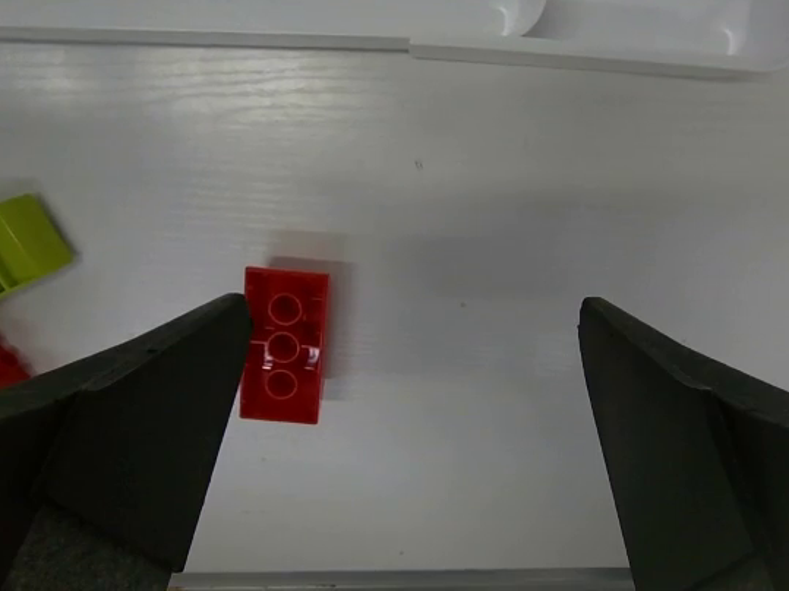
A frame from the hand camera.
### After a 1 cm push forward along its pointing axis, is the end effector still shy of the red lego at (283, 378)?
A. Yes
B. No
A

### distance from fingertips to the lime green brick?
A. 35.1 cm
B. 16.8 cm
B

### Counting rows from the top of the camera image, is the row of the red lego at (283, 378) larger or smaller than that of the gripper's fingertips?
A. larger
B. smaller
A

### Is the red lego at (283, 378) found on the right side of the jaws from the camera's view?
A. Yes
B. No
B

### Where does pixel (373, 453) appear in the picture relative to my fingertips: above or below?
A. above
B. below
B

